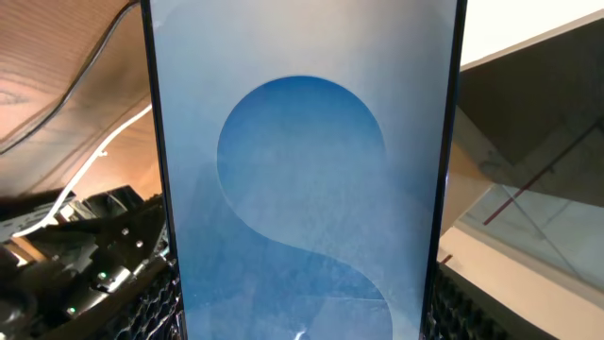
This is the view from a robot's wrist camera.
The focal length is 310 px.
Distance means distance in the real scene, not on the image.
Query: Please estimate how far the spot at (224, 193) lies from the spot at (523, 18).
Result: Close to 56 cm.
Query: What depth would a depth sensor at the camera report for the spot at (139, 26)?
Result: I'd say 36 cm.
Query: Do you think the spot at (523, 18) or the spot at (224, 193) is closer to the camera?
Result: Should be the spot at (224, 193).
Query: What's the distance from my viewpoint to the spot at (205, 281)?
Result: 9 cm, roughly.
